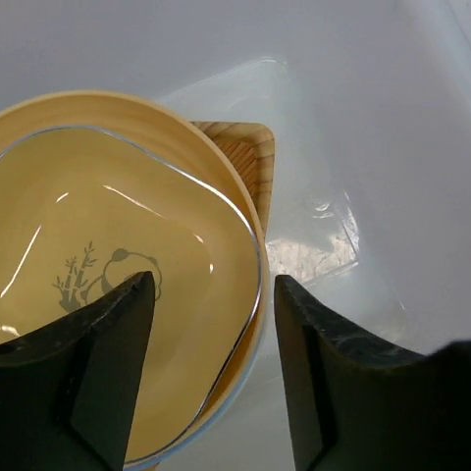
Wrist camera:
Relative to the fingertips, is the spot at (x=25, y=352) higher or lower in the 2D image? Lower
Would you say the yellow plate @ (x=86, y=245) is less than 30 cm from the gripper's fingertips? Yes
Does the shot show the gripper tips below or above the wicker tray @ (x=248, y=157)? Below
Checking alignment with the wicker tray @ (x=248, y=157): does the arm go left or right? Right
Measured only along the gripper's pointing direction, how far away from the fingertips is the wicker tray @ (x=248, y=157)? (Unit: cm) Approx. 9.8 cm
